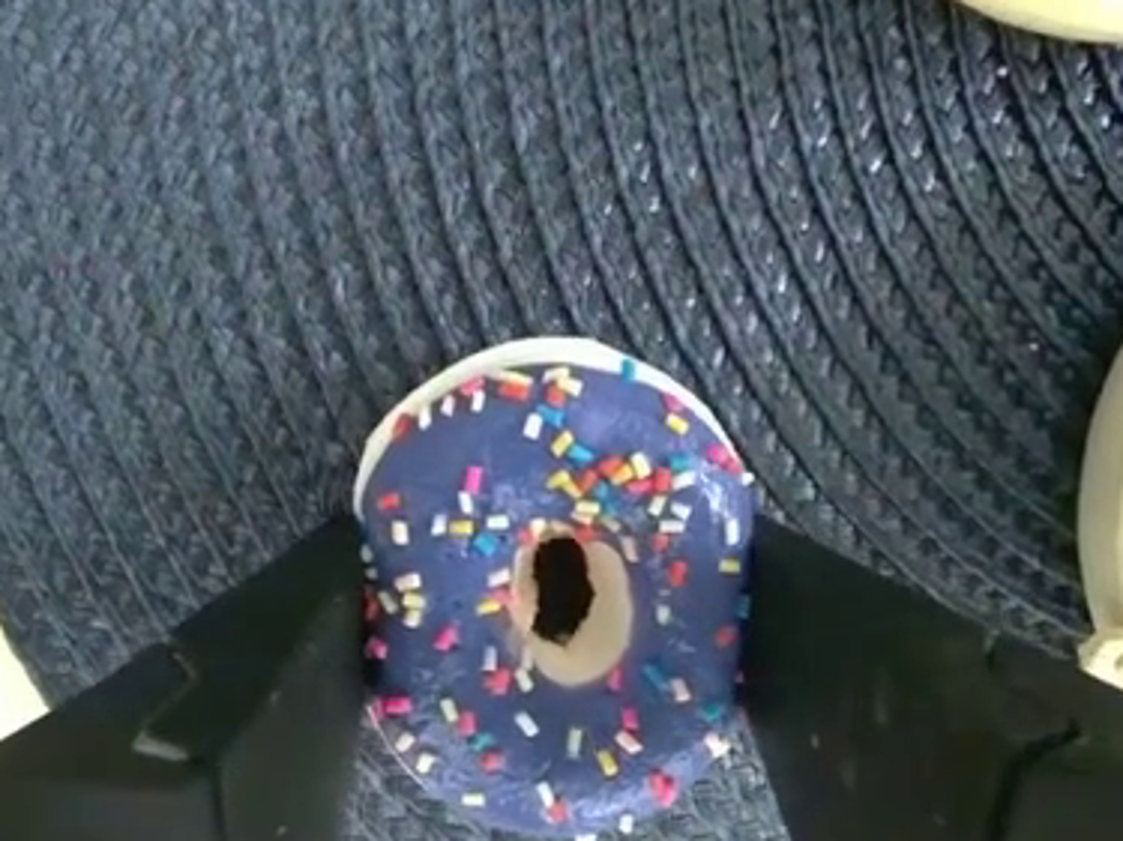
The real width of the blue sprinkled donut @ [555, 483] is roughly 3.7 centimetres.
